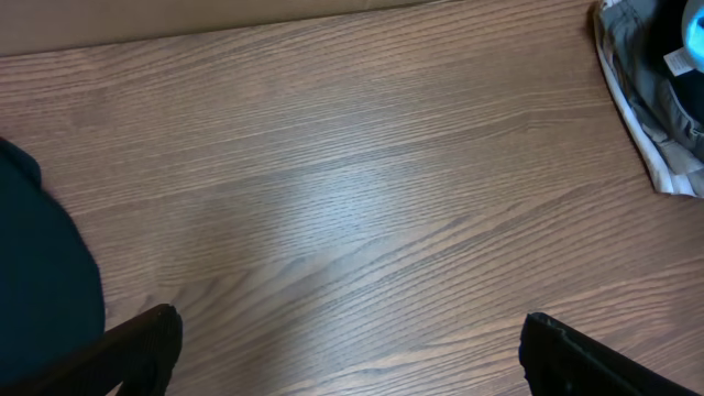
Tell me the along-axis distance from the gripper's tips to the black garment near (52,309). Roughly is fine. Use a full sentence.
Only counting the approach direction, the black garment near (52,309) is forward of the fingertip plane by 17 cm.

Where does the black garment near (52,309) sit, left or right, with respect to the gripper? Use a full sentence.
In this image, the black garment near (52,309) sits on the gripper's left.

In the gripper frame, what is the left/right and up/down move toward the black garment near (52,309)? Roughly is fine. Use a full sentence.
The alignment correction needed for the black garment near (52,309) in the gripper frame is 27 cm to the left and 15 cm down.

